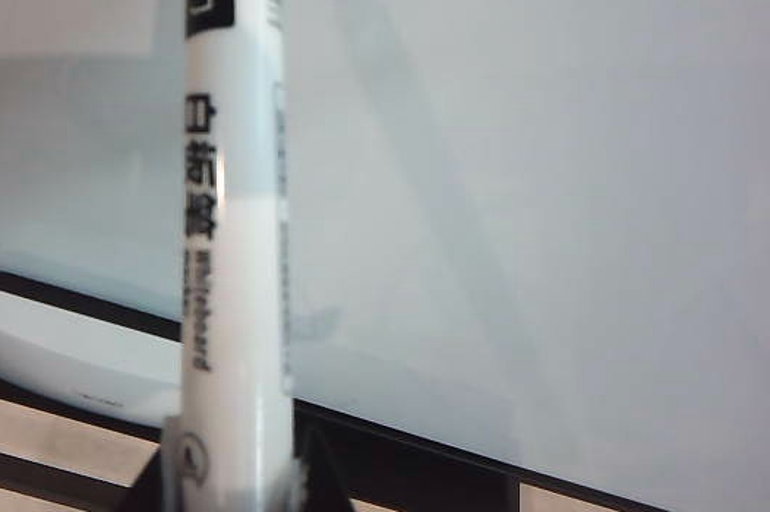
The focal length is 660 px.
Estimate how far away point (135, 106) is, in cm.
19.2
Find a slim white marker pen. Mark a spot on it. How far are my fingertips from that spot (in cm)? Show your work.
Where the fingertips would meet: pixel (247, 441), depth ~ 9.6 cm
Slim white marker pen: pixel (234, 443), depth ~ 8.5 cm
Forward = object depth - fingertip depth = 8.5 - 9.6 = -1.1 cm
Right of the fingertips ~ -0.1 cm
Down from the fingertips ~ -0.4 cm
Total distance = sqrt(forward**2 + right**2 + down**2) = sqrt((-1.1)**2 + (-0.1)**2 + (-0.4)**2) = 1.2 cm
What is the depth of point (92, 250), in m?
0.259
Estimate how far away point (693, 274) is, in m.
0.204
